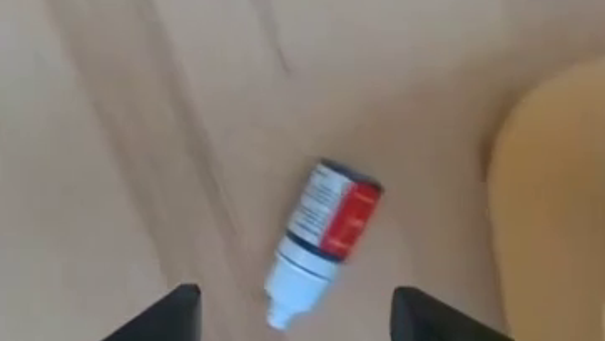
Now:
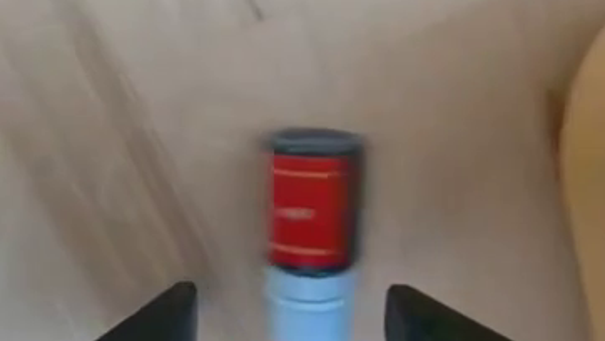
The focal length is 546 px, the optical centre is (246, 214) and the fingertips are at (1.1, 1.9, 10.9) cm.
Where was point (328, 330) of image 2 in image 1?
[318, 291]
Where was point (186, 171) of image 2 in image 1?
[231, 179]
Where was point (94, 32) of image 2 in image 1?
[178, 80]
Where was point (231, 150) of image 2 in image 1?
[267, 167]
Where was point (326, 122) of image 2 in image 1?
[333, 155]
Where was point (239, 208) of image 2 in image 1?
[265, 205]
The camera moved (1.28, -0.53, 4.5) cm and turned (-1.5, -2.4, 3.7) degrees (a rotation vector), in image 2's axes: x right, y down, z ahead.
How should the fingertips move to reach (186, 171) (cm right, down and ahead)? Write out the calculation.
In image 1: (231, 179)
Lens distortion: small
Corrected for the turn = (231, 179) rotated by (1.5, 2.4, -3.7) degrees = (251, 165)
Shift in x = 251 - 186 = 65 px
Pixels from centre = 251 - 246 = 5 px
Depth = (focal length × move right - pixels from centre × move ahead) / shift = (546 × 1.28 - 5 × 4.5) / 65 = (698.88 - 22.5) / 65 = 676.38 / 65 = 10.4 cm
Right of the camera = (x - centre x) × depth / focal length = (186 - 246) × 10.4 / 546 = -1.1 cm
Down from the camera = (y - centre y) × depth / focal length = (171 - 214) × 10.4 / 546 = -0.8 cm
Offset = (right, down, depth) - fingertips = (-1.1, -0.8, 10.4) - (1.1, 1.9, 10.9) = (-2.2, -2.7, -0.5) cm
Would closing now pinch that exact spot? no
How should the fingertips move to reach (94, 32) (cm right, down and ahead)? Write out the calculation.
In image 1: (178, 80)
Lens distortion: small
Corrected for the turn = (178, 80) rotated by (1.5, 2.4, -3.7) degrees = (192, 69)
Shift in x = 192 - 94 = 98 px
Pixels from centre = 192 - 246 = -54 px
Depth = (focal length × move right - pixels from centre × move ahead) / shift = (546 × 1.28 - (-54) × 4.5) / 98 = (698.88 - (-243)) / 98 = 941.88 / 98 = 9.6 cm
Right of the camera = (x - centre x) × depth / focal length = (94 - 246) × 9.6 / 546 = -2.7 cm
Down from the camera = (y - centre y) × depth / focal length = (32 - 214) × 9.6 / 546 = -3.2 cm
Offset = (right, down, depth) - fingertips = (-2.7, -3.2, 9.6) - (1.1, 1.9, 10.9) = (-3.8, -5.1, -1.3) cm
Would closing now pinch that exact spot? no
